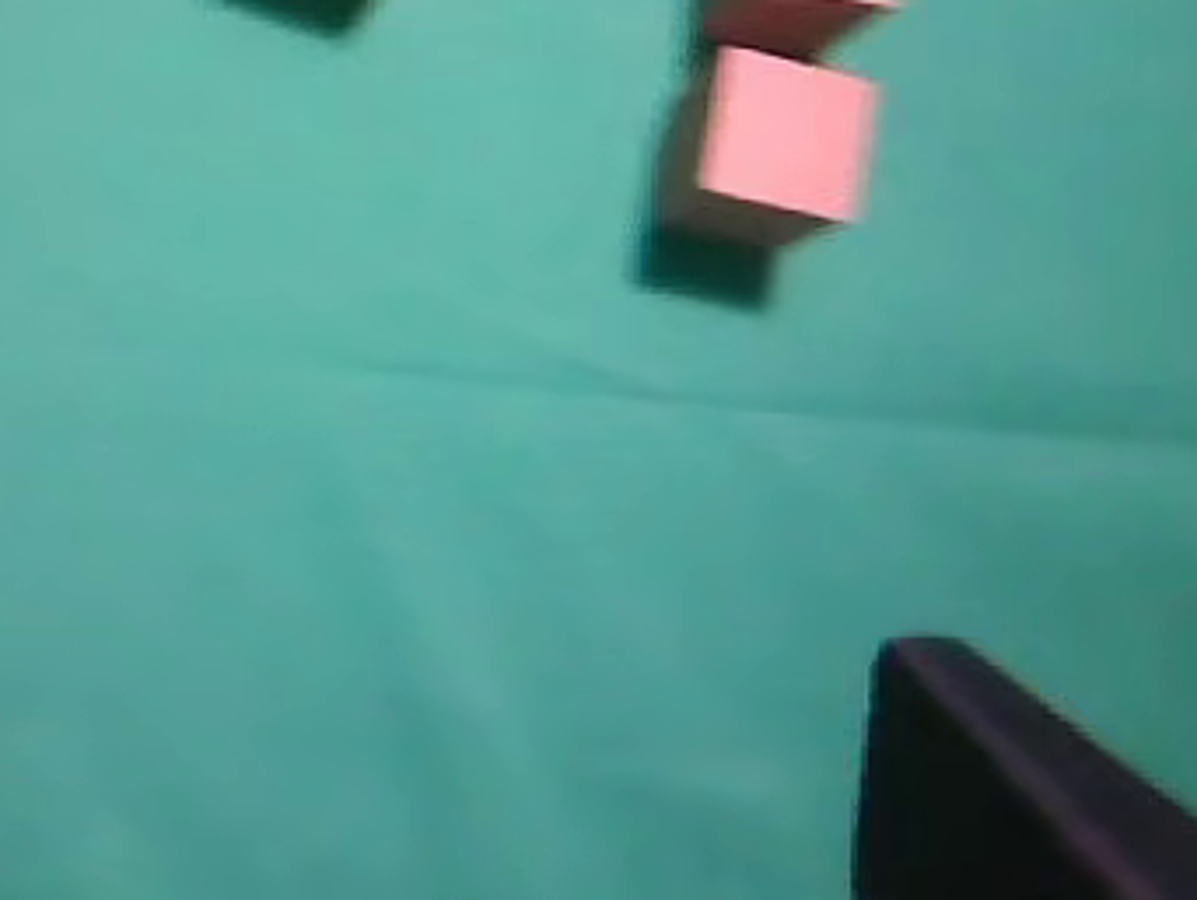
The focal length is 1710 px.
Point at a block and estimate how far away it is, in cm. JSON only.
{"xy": [775, 134], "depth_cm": 32.9}
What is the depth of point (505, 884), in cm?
31.4
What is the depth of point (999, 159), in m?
0.370
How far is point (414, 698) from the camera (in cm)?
31.7
